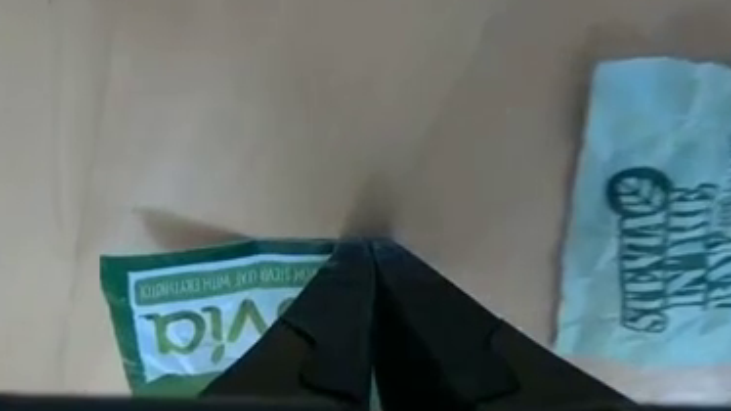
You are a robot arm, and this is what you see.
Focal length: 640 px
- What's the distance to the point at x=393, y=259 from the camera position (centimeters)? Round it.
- 10 cm.
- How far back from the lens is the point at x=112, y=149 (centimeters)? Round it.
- Estimated at 9 cm.
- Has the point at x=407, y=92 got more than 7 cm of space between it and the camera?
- yep
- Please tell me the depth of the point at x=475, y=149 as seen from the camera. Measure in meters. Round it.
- 0.09 m.
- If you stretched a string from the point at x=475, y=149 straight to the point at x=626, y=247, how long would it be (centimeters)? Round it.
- About 3 cm apart.
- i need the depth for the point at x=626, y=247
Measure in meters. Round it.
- Around 0.10 m.
